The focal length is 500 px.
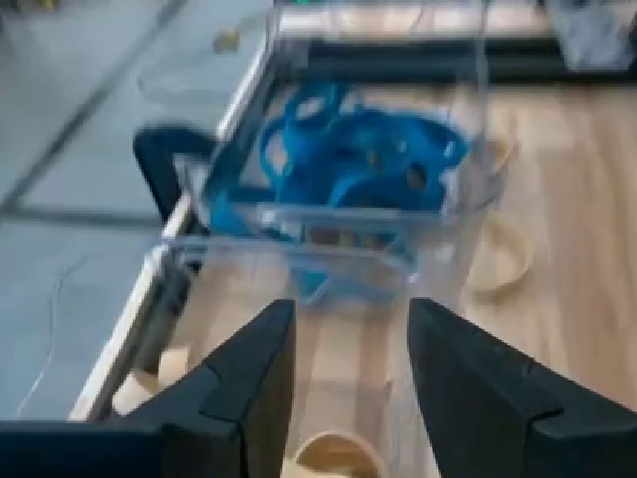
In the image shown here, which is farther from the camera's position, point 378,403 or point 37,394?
point 37,394

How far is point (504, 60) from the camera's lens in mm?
470

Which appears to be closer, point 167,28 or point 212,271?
point 212,271

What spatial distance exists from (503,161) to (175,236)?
260 mm

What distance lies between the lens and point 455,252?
339 mm

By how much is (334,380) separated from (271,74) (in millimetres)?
329

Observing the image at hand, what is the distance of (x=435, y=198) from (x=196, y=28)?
8.874 feet

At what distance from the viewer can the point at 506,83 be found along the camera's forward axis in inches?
18.46

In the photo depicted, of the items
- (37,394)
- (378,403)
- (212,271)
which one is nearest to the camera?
(378,403)

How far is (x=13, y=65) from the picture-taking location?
2636 millimetres

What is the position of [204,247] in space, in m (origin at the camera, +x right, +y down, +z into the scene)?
(-0.085, 0.006, 0.367)

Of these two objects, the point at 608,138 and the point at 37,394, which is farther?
the point at 37,394

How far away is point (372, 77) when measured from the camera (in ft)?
1.600

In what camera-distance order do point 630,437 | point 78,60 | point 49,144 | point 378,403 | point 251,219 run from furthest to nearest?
point 78,60
point 49,144
point 251,219
point 378,403
point 630,437

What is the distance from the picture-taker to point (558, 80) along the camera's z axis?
457 mm

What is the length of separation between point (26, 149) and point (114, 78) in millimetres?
586

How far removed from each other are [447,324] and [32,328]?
5.217 ft

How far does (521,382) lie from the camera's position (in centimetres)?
6.8

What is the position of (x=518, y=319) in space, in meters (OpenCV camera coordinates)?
(0.122, 0.049, 0.304)

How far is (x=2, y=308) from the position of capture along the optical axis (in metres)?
1.476

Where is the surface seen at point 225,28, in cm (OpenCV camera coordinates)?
(-50.0, -113.4, 265.1)

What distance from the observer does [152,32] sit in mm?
2732

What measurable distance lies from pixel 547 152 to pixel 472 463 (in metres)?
0.378
